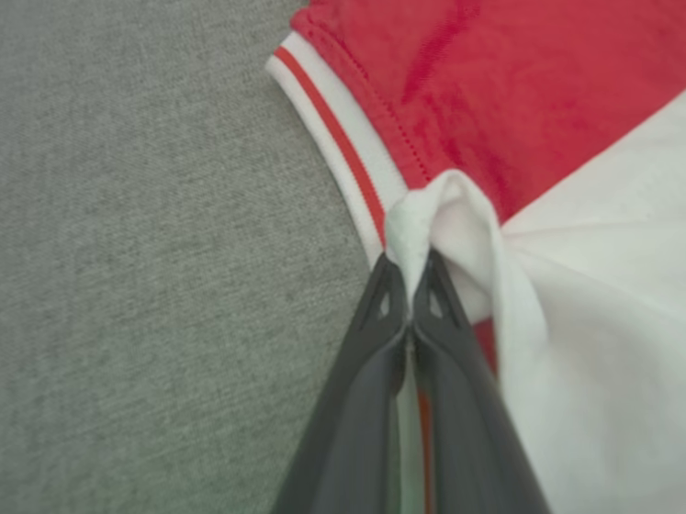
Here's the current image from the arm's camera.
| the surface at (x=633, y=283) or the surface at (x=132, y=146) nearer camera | surface at (x=633, y=283) |
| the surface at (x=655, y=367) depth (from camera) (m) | 0.083 |
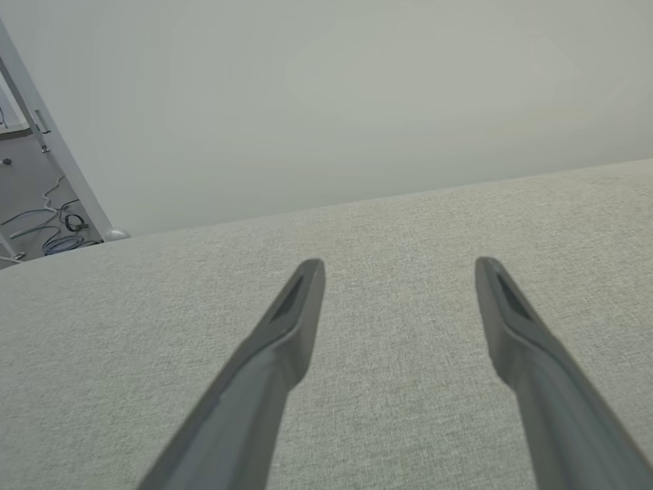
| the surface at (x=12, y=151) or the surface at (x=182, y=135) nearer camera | surface at (x=182, y=135) |
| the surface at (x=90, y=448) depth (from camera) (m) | 0.218 |
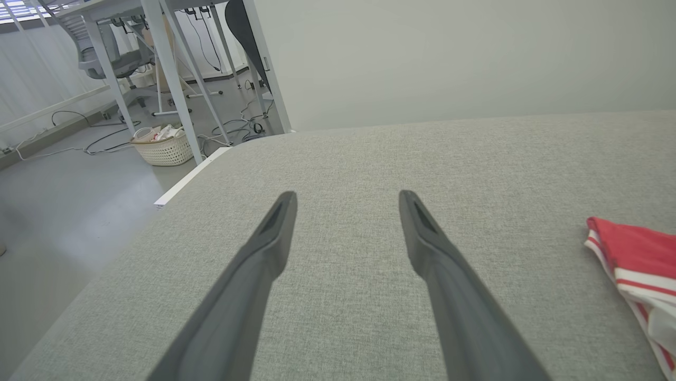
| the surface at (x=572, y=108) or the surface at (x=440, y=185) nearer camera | surface at (x=440, y=185) |
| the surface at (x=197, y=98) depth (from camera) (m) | 2.675 |
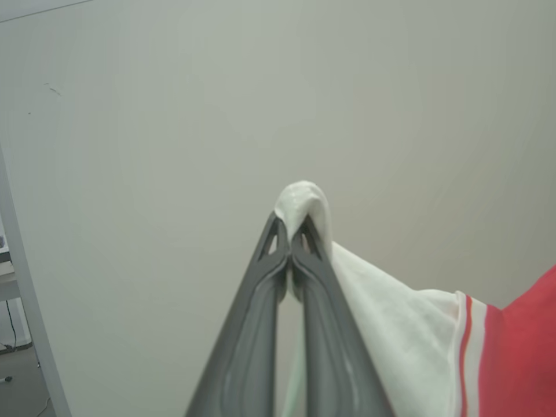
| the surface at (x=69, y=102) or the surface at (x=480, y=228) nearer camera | surface at (x=69, y=102) |
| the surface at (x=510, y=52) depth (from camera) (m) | 0.452 |
